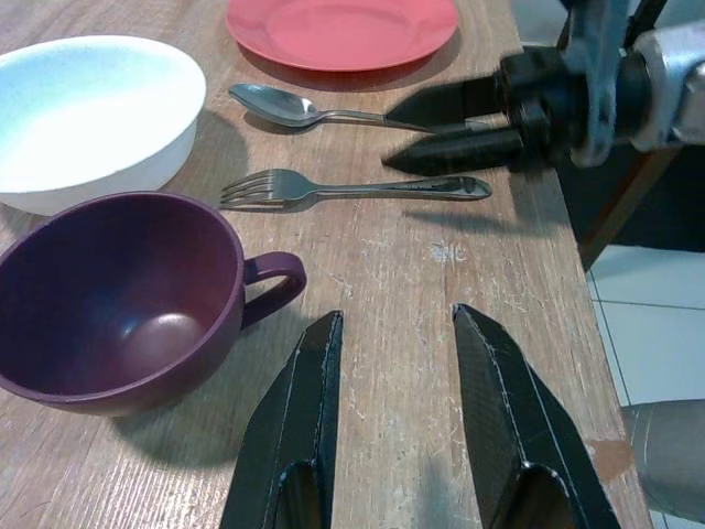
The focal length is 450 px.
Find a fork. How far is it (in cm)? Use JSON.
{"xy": [282, 187], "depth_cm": 28.5}
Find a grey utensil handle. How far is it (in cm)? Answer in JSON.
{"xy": [458, 187], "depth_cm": 29.4}
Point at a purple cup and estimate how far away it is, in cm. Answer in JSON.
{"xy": [123, 308], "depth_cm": 21.5}
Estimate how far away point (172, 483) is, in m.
0.185
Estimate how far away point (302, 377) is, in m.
0.080
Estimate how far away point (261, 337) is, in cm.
22.7
